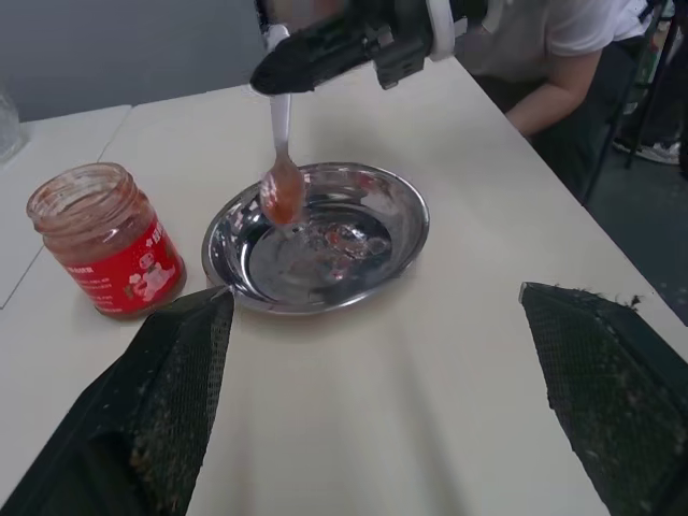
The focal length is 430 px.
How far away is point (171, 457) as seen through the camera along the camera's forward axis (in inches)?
2.55

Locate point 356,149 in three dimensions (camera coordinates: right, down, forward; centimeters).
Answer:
(1.1, -9.7, 36.5)

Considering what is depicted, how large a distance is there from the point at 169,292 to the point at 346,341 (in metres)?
0.12

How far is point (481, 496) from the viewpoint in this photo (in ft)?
0.53

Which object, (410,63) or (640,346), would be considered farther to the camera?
(410,63)

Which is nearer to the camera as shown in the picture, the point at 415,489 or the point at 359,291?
the point at 415,489

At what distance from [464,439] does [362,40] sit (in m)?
0.21

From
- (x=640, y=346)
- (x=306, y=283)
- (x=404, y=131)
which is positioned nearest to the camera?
(x=640, y=346)

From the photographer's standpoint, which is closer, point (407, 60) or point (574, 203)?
point (407, 60)

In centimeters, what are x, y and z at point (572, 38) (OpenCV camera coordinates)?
(42.3, -41.5, 76.7)

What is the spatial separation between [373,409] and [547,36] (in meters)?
0.85

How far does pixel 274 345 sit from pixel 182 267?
0.09 meters

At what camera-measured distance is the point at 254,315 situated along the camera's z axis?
24.5 centimetres

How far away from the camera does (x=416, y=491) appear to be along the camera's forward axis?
0.543 ft

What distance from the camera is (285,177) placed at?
9.96 inches

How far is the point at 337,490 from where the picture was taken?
0.17 meters

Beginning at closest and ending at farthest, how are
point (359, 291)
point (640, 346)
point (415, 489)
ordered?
point (640, 346), point (415, 489), point (359, 291)

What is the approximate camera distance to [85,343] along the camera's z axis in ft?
0.81

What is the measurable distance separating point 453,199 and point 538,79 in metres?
0.74

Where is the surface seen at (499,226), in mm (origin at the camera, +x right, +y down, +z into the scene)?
(100, -23, 270)

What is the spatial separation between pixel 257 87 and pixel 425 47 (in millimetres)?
97

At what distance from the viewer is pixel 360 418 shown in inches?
7.53

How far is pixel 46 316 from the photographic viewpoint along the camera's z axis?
270 mm
